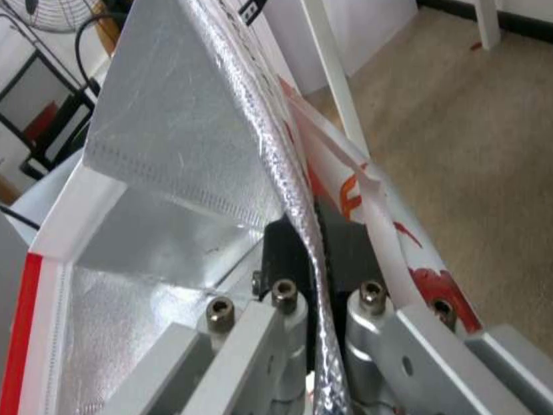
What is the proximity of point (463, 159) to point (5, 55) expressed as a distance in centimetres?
384.2

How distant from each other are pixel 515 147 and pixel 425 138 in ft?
0.868

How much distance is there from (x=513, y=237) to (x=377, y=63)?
2.922 feet

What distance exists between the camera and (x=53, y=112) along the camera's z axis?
2347mm

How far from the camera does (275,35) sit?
1.488 metres

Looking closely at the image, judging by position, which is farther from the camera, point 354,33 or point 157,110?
point 354,33

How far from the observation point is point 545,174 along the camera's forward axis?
78.4 cm

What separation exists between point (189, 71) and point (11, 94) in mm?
2714

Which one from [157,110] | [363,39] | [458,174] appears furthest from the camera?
[363,39]

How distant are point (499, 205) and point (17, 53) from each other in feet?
12.743

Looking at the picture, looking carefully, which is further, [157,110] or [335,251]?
[157,110]

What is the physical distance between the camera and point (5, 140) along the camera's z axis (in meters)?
2.372

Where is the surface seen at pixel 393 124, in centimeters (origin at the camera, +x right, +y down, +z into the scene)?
(43.8, -23.3, 119.7)

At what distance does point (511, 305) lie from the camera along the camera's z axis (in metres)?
0.680

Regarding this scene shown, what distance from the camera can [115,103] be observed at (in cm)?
19.4

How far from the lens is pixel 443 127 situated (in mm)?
1049

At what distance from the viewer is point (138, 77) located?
189 mm

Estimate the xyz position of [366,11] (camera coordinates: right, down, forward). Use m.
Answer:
(0.399, -0.649, 1.406)

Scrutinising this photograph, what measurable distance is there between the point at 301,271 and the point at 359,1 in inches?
58.55

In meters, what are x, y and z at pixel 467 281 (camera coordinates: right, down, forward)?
(0.453, 0.133, 0.754)

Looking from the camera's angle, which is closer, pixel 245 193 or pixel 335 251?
pixel 335 251

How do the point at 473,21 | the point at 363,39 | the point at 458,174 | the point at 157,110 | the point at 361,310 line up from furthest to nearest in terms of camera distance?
the point at 363,39 → the point at 473,21 → the point at 458,174 → the point at 157,110 → the point at 361,310

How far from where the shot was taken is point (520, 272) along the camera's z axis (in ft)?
2.315
